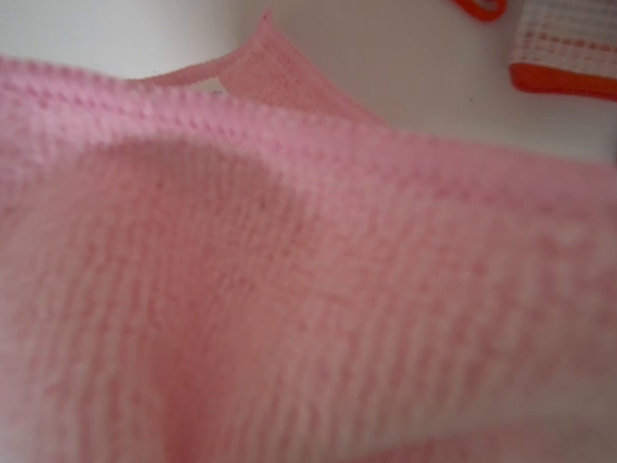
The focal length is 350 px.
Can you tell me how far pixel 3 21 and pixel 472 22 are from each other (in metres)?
0.180

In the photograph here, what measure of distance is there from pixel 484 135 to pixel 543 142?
0.061 feet

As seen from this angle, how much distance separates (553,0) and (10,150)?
0.152 meters

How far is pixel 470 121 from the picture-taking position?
137 mm

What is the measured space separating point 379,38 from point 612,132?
8.1 centimetres

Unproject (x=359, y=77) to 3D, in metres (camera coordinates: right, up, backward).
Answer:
(0.017, 0.051, -0.134)

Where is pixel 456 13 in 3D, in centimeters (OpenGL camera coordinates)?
(4.6, 6.6, -12.8)

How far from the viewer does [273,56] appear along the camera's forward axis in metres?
0.129

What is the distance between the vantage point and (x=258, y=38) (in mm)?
128

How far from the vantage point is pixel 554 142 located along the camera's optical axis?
5.48 inches

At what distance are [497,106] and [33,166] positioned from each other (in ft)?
0.461

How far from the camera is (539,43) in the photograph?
129 mm

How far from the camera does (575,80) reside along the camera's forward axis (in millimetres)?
131

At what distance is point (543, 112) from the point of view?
0.136m

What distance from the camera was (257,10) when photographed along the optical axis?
127 mm

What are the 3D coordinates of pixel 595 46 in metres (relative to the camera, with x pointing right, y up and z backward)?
(0.085, 0.053, -0.129)

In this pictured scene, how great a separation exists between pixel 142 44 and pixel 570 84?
149mm

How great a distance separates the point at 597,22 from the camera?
12.7 centimetres
